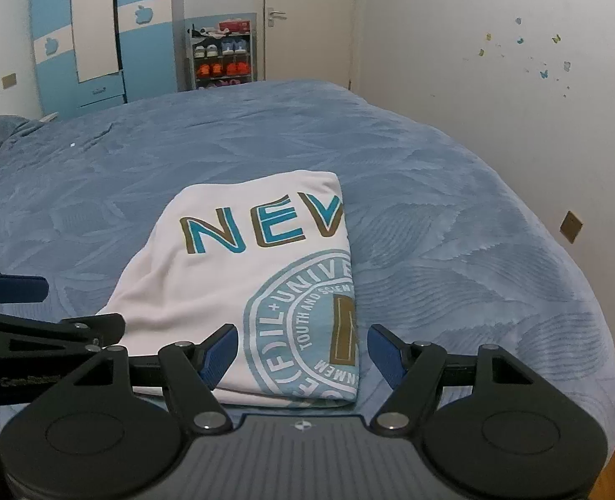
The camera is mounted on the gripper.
is there a white wall here Yes
